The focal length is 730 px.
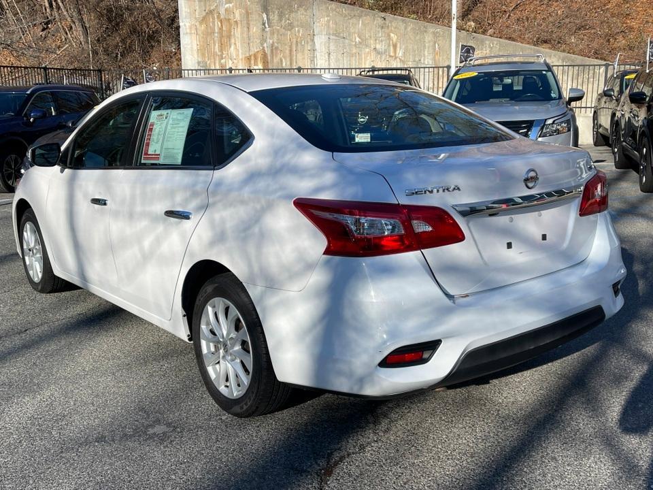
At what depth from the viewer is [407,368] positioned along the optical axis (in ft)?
10.1

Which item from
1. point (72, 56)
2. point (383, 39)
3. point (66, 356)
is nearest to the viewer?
point (66, 356)

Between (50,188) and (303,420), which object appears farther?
(50,188)

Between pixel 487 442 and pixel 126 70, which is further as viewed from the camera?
pixel 126 70

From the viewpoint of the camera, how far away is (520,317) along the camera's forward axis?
3.26 m

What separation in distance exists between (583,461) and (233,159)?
7.07 feet

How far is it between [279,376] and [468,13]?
27.5 metres

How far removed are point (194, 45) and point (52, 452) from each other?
24.0 meters

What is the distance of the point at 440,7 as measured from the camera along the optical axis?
2873cm

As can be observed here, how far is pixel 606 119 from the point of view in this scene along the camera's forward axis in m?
14.7

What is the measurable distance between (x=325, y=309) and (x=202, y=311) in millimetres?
964

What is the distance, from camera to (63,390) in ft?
13.6

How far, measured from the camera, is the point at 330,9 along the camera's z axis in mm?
23875

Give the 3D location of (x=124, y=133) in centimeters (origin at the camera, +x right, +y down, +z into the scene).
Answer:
(-126, -70, 458)

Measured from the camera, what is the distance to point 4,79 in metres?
22.8

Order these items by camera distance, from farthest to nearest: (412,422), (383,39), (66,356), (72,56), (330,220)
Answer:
(72,56)
(383,39)
(66,356)
(412,422)
(330,220)

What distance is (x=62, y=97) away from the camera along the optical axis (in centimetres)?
1306

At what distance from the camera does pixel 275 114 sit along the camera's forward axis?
3674mm

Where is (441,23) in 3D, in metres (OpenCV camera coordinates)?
(4.48, -8.66, 28.69)

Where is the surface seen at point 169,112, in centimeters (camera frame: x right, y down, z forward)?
(-91, -77, 426)

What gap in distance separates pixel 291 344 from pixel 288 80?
68.8 inches

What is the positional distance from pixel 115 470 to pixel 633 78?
11698mm

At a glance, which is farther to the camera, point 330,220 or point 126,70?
point 126,70
